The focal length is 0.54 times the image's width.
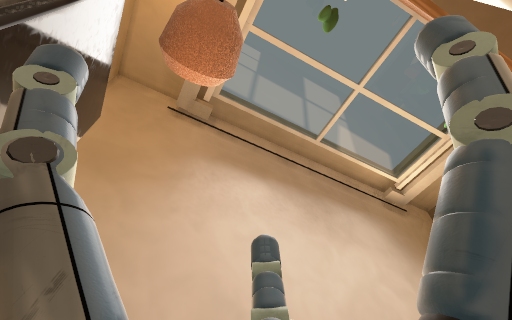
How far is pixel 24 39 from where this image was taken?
0.515 m

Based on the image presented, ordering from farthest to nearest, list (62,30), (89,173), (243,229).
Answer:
1. (243,229)
2. (89,173)
3. (62,30)

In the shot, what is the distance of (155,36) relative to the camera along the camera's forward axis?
3.083 metres

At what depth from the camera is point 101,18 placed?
0.795m

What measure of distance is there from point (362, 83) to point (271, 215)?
1.784m

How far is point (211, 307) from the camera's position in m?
1.897

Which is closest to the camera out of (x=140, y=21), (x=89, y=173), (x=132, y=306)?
(x=132, y=306)

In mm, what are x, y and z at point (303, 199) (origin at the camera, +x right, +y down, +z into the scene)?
(550, 457, 3296)

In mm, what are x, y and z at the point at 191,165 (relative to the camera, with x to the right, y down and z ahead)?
(-636, 54, 2806)

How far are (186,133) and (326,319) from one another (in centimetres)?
222.8

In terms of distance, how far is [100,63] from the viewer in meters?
0.927

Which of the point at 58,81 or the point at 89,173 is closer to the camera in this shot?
the point at 58,81

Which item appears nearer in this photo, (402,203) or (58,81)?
(58,81)

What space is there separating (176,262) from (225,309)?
18.29 inches

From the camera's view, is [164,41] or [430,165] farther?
[430,165]

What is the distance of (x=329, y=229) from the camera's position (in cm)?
312.1

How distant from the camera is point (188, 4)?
808mm

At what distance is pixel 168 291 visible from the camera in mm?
1839

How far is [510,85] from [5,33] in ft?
2.103

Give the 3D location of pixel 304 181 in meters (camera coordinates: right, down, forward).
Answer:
(0.611, 0.271, 3.589)

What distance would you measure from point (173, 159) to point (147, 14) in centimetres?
155.3

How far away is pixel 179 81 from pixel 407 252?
3489 mm

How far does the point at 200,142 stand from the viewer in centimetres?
314.4
